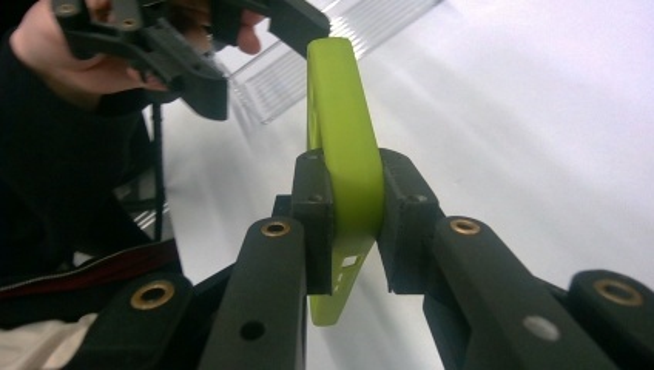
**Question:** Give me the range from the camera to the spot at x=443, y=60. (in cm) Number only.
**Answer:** 32.7

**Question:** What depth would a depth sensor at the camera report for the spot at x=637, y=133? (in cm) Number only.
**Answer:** 22.6

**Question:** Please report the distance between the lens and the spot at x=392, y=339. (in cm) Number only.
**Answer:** 22.2

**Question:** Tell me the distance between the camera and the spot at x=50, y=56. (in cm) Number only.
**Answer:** 21.9

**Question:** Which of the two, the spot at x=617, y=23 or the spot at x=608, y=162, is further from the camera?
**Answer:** spot at x=617, y=23

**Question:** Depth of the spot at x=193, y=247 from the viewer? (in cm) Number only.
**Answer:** 33.5

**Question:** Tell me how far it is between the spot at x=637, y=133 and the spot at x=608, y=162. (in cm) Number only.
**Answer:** 2.9

